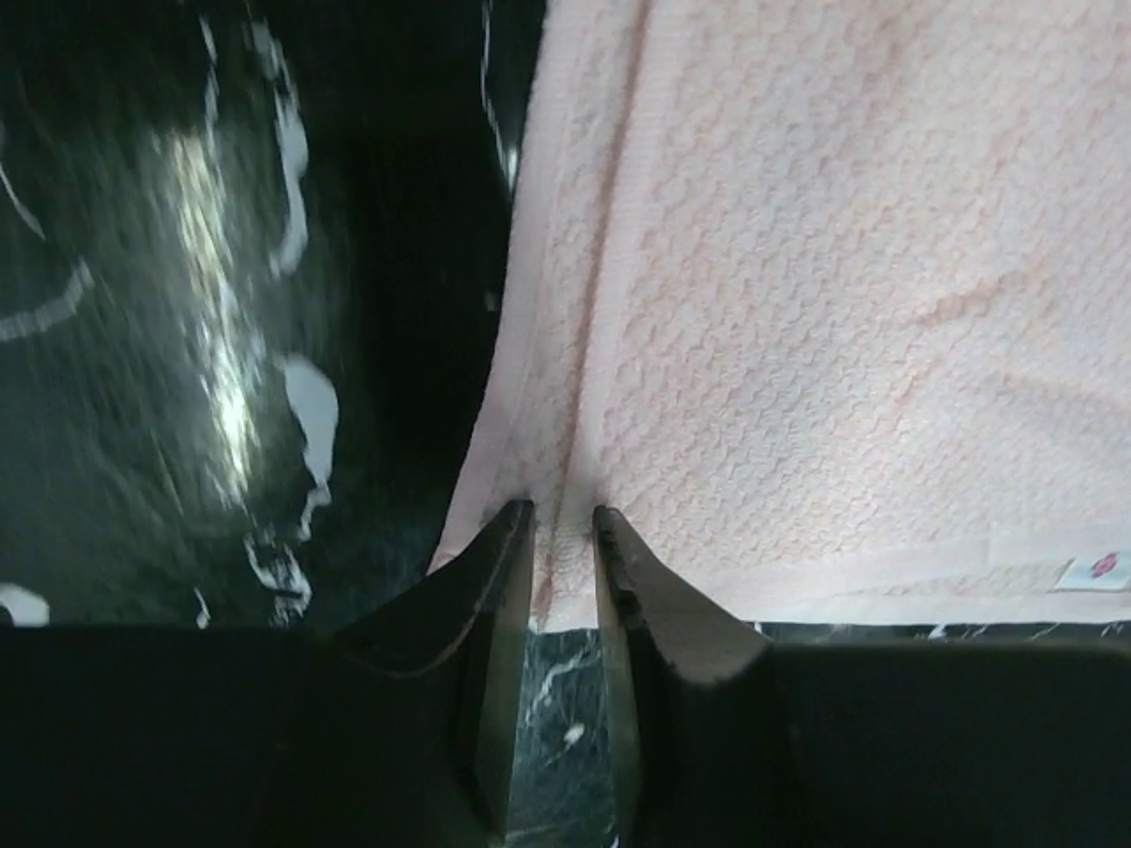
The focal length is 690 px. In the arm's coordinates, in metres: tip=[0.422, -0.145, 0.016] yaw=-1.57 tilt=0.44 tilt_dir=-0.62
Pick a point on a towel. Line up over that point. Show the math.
Towel: at (815, 334)
Where the gripper would land: (557, 515)
Gap right in the picture: about 0.053 m
Gap up in the picture: about 0.039 m
Picture right, in the arm's axes = (cos(yaw), sin(yaw)) = (cos(-1.57), sin(-1.57)) = (0.001, -1.000)
Picture up, in the arm's axes = (-sin(yaw), cos(yaw)) = (1.000, 0.001)
Move = gap right * picture right + gap up * picture up = 0.053 * (0.001, -1.000) + 0.039 * (1.000, 0.001) = (0.039, -0.053) m
New position = tip + move = (0.422, -0.145) + (0.039, -0.053) = (0.461, -0.198) m
Distance to move = sqrt(0.039^2 + (-0.053)^2) = 0.066 m
Lined up before moving (within 0.02 m)? 0.066 >= 0.02, so no
